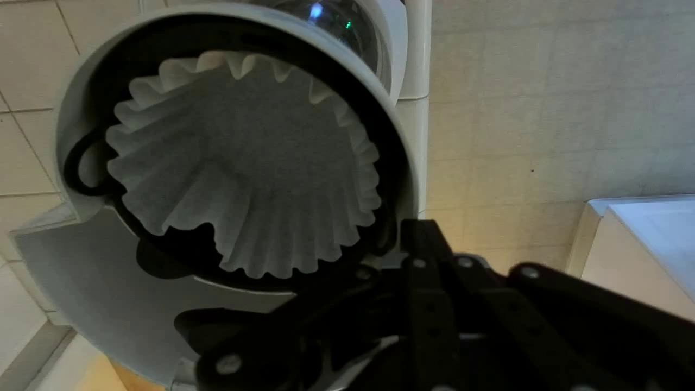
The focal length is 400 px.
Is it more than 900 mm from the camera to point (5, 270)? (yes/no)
no
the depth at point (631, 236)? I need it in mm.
Estimated at 1333 mm.
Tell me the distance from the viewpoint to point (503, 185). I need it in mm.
The depth is 1556 mm.
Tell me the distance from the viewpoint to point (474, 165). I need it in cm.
I'd estimate 151.6 cm.
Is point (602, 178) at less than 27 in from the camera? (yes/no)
no
